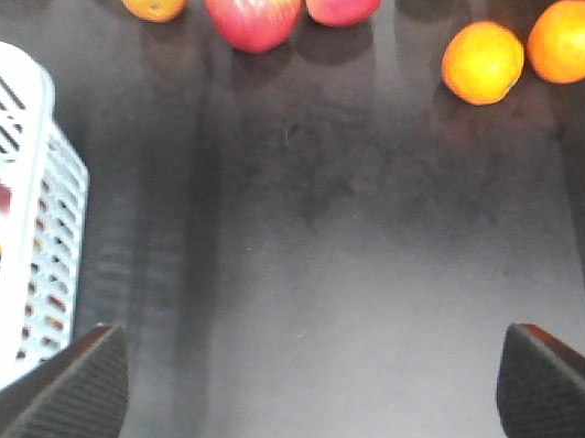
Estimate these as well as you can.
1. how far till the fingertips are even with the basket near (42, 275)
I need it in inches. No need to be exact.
11 inches
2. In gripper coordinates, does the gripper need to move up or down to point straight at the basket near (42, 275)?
down
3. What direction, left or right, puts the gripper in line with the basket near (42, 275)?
left
